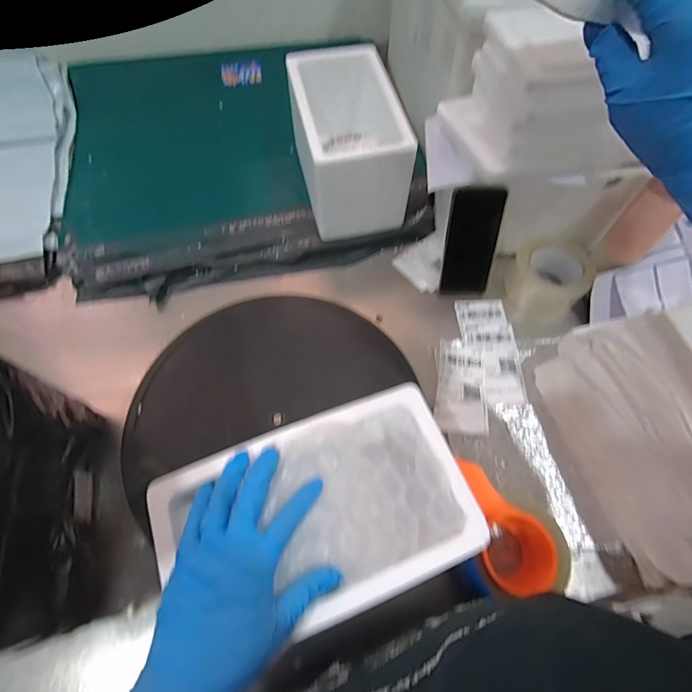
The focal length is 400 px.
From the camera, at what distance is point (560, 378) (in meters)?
0.538

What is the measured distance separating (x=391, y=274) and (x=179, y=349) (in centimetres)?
35.1

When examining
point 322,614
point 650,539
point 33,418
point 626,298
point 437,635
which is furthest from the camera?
point 626,298

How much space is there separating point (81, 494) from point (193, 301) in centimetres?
30.6

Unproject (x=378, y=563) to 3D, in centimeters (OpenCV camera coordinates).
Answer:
(2.6, 17.2, 31.5)

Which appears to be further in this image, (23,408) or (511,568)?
(511,568)

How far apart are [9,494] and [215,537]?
217mm

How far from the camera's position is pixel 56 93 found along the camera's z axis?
810mm

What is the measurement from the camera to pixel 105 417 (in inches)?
21.23

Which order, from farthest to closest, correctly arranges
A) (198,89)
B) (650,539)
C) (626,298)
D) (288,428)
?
(198,89)
(626,298)
(650,539)
(288,428)

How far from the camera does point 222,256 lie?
0.645m

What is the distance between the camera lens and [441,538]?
0.336 metres

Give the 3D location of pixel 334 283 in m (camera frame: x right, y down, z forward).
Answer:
(-0.019, -0.101, 0.649)

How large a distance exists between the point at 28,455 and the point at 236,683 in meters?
0.296

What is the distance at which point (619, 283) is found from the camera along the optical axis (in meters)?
0.585

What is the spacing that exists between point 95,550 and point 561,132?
0.775 m

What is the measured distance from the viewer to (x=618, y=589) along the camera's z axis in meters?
0.450

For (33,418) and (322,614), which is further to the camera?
(33,418)

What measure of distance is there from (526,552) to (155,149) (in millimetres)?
923

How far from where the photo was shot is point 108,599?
1.465 feet

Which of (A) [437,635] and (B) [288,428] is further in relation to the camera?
(B) [288,428]

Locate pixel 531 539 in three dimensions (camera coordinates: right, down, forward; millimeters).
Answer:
(209, 217, 448)

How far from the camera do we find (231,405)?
1.763 feet
